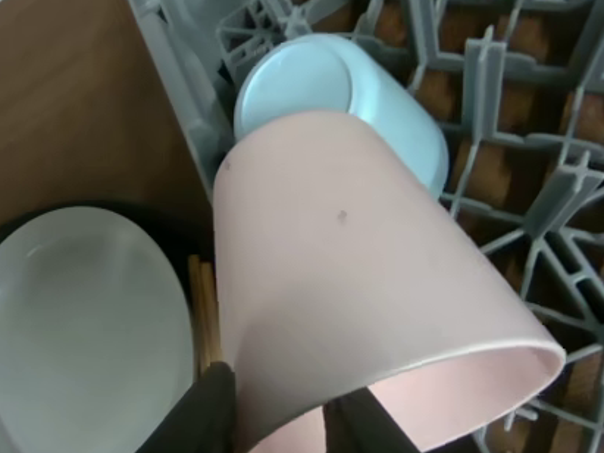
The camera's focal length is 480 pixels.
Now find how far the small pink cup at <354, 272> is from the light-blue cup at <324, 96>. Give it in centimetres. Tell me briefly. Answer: Looks like 9.3cm.
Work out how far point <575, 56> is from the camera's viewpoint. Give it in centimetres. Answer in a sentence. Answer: That's 21.6cm.
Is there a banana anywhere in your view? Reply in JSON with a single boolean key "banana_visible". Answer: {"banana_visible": false}
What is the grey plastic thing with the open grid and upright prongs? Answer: It looks like a dish rack.
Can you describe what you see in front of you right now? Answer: A pale pink cup is tilted at your dark gripper fingers, with a light-blue cup behind it. Both are over a grey plastic rack with an open grid, on a brown surface. To the left is a round, whitish dish, with thin wooden sticks beside it.
